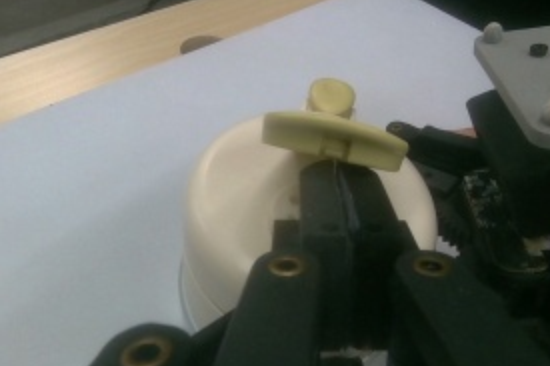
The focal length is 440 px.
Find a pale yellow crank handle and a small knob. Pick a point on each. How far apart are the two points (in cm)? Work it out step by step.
Pale yellow crank handle: at (333, 137), depth ≈ 9.8 cm
Small knob: at (329, 95), depth ≈ 16.7 cm
Difference in the image plane ≈ 2.2 cm
Depth difference = 16.7 - 9.8 = 6.9 cm
Distance = √(difference in the image plane² + depth difference²) = √(2.2² + 6.9²) = 7.2 cm
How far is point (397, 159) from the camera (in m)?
0.10
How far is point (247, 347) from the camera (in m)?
0.05
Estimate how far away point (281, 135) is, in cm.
9.9
